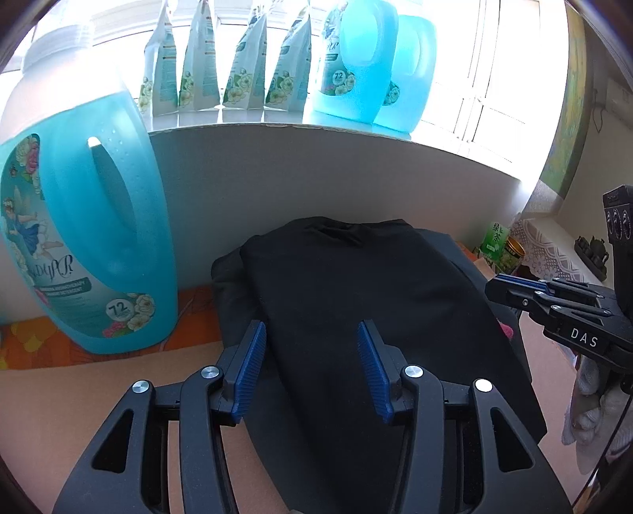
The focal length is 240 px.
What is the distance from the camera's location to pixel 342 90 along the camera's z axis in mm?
281

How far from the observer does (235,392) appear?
6.8cm

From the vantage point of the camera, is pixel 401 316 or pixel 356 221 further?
pixel 356 221

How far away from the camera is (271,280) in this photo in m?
0.180

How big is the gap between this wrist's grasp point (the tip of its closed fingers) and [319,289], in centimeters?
5.0

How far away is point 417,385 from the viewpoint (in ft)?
0.220

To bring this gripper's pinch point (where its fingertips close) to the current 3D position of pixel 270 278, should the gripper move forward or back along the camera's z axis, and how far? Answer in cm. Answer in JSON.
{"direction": "forward", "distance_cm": 5.0}

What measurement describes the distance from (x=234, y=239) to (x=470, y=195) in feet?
1.257

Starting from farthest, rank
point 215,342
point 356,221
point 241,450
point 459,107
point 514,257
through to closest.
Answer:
point 459,107, point 514,257, point 356,221, point 215,342, point 241,450

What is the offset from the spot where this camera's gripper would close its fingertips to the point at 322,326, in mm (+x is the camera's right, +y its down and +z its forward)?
(7, 6, 23)

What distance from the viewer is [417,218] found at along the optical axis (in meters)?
0.312

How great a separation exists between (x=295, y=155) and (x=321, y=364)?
0.538 feet

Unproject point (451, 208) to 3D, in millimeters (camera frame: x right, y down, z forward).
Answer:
(222, -87, 340)

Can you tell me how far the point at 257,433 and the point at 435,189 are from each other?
33.8 cm

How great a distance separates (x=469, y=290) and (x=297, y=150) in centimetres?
18.5

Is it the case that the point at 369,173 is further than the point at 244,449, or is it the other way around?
the point at 369,173

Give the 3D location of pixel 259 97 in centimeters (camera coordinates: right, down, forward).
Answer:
(-6.7, -20.9, 25.1)

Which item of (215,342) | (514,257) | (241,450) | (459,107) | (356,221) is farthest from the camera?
(459,107)

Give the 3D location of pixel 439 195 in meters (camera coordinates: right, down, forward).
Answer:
(0.181, -0.096, 0.306)

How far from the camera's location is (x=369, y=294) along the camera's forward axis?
17.5 centimetres

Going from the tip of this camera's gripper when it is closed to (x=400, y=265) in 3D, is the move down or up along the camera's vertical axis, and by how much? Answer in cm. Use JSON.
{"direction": "up", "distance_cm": 3.2}

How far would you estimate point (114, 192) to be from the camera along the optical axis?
0.101m

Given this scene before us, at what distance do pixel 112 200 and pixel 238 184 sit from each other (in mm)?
106

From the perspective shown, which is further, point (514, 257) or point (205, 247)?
point (514, 257)

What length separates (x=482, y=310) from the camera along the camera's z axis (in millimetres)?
159

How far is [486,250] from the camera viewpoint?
46.8 cm

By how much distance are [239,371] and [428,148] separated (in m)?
0.299
